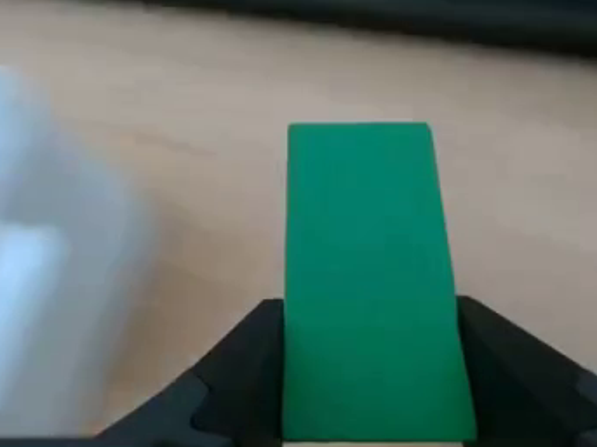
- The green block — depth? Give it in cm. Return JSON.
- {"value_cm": 8.8}
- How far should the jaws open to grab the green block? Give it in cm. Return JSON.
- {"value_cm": 2.9}
